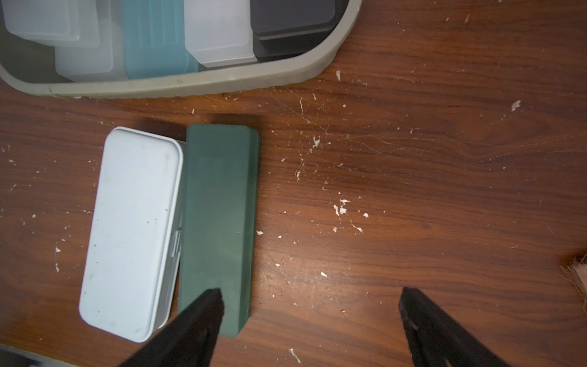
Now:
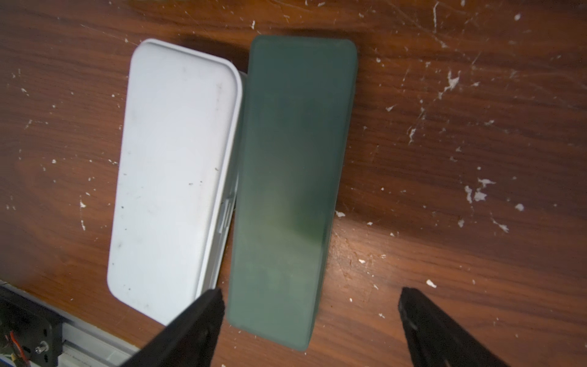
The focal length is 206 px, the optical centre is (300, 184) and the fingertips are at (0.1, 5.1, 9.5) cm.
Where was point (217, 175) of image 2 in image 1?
[167, 214]
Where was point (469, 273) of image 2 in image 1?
[345, 263]
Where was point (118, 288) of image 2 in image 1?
[89, 312]
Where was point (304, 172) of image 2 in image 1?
[227, 207]
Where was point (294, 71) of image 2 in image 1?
[215, 144]
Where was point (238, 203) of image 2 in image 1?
[183, 233]
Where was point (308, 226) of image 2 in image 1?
[233, 243]
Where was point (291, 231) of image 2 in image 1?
[222, 248]
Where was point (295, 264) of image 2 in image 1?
[226, 272]
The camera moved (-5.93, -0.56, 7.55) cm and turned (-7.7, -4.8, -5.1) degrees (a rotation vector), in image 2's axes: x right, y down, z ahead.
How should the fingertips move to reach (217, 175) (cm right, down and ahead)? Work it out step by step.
Match in image 1: (167, 214)
Lens distortion: small
With the camera's turn undone = (167, 214) rotated by (7.7, 4.8, 5.1) degrees = (190, 175)
Disparity in x = 190 - 217 = -27 px
Pixels from centre = 190 - 300 = -110 px
Depth = (focal length * move right - pixels from centre * move ahead) / disparity = (206 * (-5.93) - (-110) * 7.55) / (-27) = (-1221.58 - (-830.5)) / (-27) = -391.08 / (-27) = 14.5 cm
Right of the camera = (x - centre x) * depth / focal length = (217 - 300) * 14.5 / 206 = -5.8 cm
Down from the camera = (y - centre y) * depth / focal length = (175 - 184) * 14.5 / 206 = -0.6 cm
From the fingertips = (right, down, depth) - fingertips = (-5.8, -0.6, 14.5) - (0.1, 5.1, 9.5) = (-5.9, -5.7, 5.0) cm
Between the fingers? no
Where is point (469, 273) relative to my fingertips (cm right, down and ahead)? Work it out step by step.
Match in image 1: (345, 263)
Lens distortion: small
With the camera's turn undone = (345, 263) rotated by (7.7, 4.8, 5.1) degrees = (355, 238)
Disparity in x = 355 - 469 = -114 px
Pixels from centre = 355 - 300 = 55 px
Depth = (focal length * move right - pixels from centre * move ahead) / disparity = (206 * (-5.93) - 55 * 7.55) / (-114) = (-1221.58 - 415.25) / (-114) = -1636.83 / (-114) = 14.4 cm
Right of the camera: about 11.8 cm
Down from the camera: about 5.8 cm
From the fingertips = (right, down, depth) - fingertips = (11.8, 5.8, 14.4) - (0.1, 5.1, 9.5) = (11.7, 0.7, 4.9) cm
Between the fingers? no
